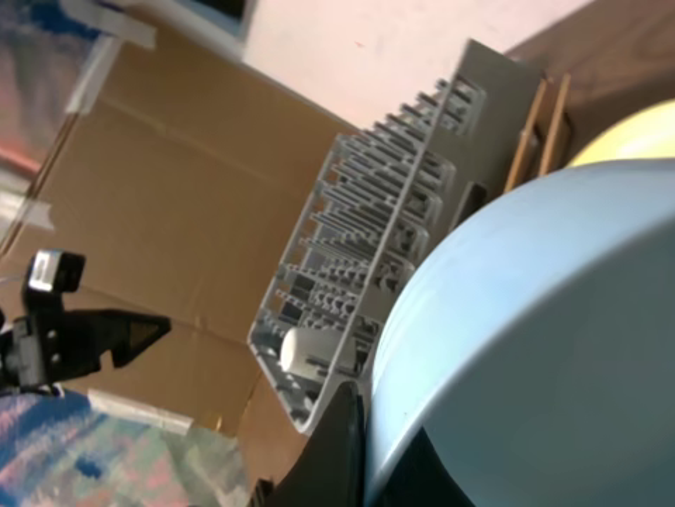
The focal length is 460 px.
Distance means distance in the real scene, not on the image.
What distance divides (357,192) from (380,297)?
338 millimetres

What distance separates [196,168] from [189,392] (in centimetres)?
51.1

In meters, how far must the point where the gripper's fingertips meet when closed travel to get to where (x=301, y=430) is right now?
0.393

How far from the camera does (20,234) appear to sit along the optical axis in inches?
38.09

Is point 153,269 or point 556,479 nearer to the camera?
point 556,479

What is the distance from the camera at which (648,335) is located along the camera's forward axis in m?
0.103

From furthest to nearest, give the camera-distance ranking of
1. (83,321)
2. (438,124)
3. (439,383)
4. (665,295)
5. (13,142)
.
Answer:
(13,142)
(438,124)
(83,321)
(665,295)
(439,383)

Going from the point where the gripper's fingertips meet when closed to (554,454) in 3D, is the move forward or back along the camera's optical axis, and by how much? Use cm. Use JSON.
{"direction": "forward", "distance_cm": 1.8}

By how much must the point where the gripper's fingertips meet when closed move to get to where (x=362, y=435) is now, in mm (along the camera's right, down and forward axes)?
(-1, -4, -18)

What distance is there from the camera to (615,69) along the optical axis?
0.397m

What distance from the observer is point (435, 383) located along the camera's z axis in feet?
0.201

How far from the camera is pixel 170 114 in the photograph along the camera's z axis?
103.9 cm

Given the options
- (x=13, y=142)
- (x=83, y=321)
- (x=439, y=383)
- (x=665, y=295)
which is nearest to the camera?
(x=439, y=383)

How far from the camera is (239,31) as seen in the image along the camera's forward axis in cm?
96.7

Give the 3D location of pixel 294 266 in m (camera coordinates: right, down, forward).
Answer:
(-0.084, 0.026, 0.916)

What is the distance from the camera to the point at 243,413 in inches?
43.21

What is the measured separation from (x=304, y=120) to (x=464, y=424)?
1089mm

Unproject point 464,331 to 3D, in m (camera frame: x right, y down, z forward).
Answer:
(0.018, 0.011, 0.062)

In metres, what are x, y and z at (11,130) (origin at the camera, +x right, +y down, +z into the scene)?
(-0.661, -0.251, 0.960)

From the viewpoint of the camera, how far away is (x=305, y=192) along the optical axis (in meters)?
1.127

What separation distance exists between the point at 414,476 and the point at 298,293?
2.849 ft

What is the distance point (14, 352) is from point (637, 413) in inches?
19.43

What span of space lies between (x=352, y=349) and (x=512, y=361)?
36.9 cm

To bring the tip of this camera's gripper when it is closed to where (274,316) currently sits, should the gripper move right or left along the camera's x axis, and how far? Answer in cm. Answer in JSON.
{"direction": "left", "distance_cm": 12.7}

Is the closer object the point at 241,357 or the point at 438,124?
the point at 438,124

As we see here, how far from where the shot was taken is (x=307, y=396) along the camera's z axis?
553 mm

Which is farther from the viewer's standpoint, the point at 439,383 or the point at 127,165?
the point at 127,165
